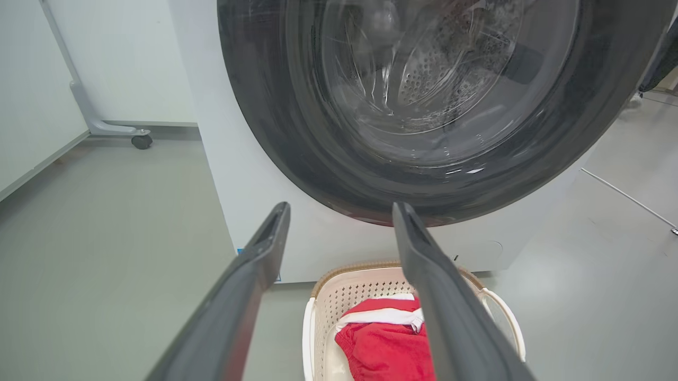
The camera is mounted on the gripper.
What's the range from the camera to the basket seen at (339, 297)? If it isn't there, say null. -> 17.5 inches
Taking 20 inches as the threshold, is the spot at (619, 87) beyond it from the camera? Return a boolean. -> False
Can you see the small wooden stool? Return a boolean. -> False
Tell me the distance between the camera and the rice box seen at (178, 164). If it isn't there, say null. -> null
